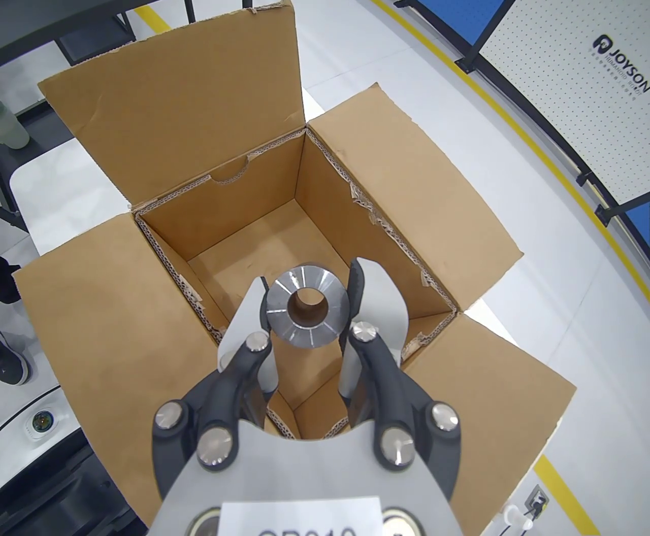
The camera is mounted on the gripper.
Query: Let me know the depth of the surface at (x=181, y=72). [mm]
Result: approx. 201 mm
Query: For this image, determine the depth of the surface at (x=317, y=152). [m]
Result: approx. 0.319 m
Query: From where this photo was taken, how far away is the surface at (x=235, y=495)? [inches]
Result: approx. 2.0 in
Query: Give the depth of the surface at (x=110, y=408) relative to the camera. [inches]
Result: approx. 7.5 in
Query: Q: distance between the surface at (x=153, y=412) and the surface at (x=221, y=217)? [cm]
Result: approx. 24.7 cm
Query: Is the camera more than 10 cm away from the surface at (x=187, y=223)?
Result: yes
